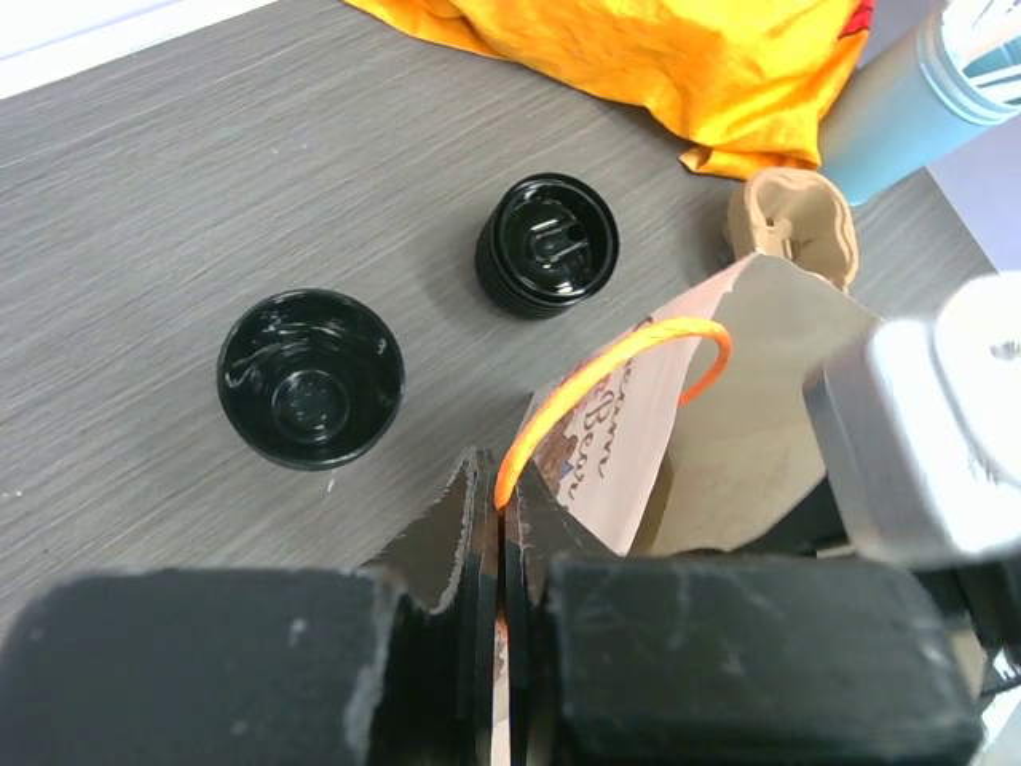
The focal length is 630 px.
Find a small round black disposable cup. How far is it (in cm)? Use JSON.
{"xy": [547, 248], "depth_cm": 42.9}
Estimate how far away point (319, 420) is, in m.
0.393
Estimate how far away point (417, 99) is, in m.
0.492
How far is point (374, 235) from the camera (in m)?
0.459
